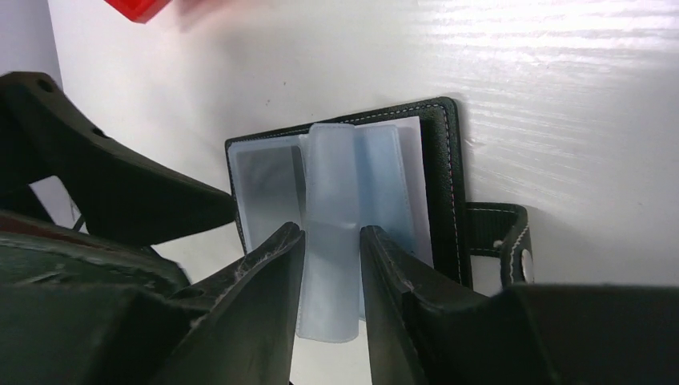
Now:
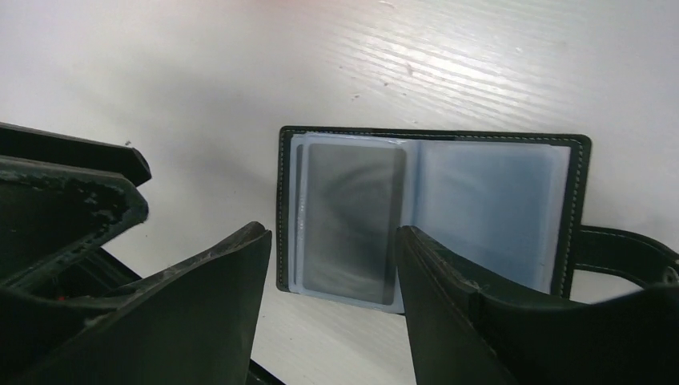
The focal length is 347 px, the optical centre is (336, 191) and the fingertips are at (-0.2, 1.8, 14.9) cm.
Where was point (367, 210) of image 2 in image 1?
[282, 208]
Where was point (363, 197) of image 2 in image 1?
[278, 196]
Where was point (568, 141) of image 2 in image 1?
[431, 107]
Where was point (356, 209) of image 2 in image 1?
[276, 208]
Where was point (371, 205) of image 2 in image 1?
[285, 203]
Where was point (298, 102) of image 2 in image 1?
[235, 115]
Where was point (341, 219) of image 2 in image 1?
[267, 219]
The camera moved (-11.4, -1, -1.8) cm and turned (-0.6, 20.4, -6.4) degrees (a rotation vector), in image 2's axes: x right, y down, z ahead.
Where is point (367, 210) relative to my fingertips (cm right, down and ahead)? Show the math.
Match in image 1: (282, 208)
Lens distortion: small
With the camera's turn undone = (282, 208) rotated by (0.6, -20.4, 6.4) degrees = (140, 192)
Parallax in x = 140 - 367 = -227 px
Pixels from centre = 140 - 336 = -196 px
Depth = (focal length × move right - pixels from centre × move ahead) / parallax = (347 × (-11.4) - (-196) × (-1.8)) / (-227) = (-3955.8 - 352.8) / (-227) = -4308.6 / (-227) = 19.0 cm
Right of the camera = (x - centre x) × depth / focal length = (367 - 336) × 19.0 / 347 = 1.7 cm
Down from the camera = (y - centre y) × depth / focal length = (210 - 191) × 19.0 / 347 = 1.0 cm
From the fingertips = (right, down, depth) - fingertips = (1.7, 1.0, 19.0) - (-0.2, 1.8, 14.9) = (1.9, -0.8, 4.1) cm
Between the fingers? no
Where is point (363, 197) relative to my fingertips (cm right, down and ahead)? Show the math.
Match in image 1: (278, 196)
Lens distortion: small
With the camera's turn undone = (278, 196) rotated by (0.6, -20.4, 6.4) degrees = (137, 178)
Parallax in x = 137 - 363 = -226 px
Pixels from centre = 137 - 336 = -199 px
Depth = (focal length × move right - pixels from centre × move ahead) / parallax = (347 × (-11.4) - (-199) × (-1.8)) / (-226) = (-3955.8 - 358.2) / (-226) = -4314 / (-226) = 19.1 cm
Right of the camera = (x - centre x) × depth / focal length = (363 - 336) × 19.1 / 347 = 1.5 cm
Down from the camera = (y - centre y) × depth / focal length = (197 - 191) × 19.1 / 347 = 0.3 cm
From the fingertips = (right, down, depth) - fingertips = (1.5, 0.3, 19.1) - (-0.2, 1.8, 14.9) = (1.7, -1.5, 4.2) cm
Between the fingers? no
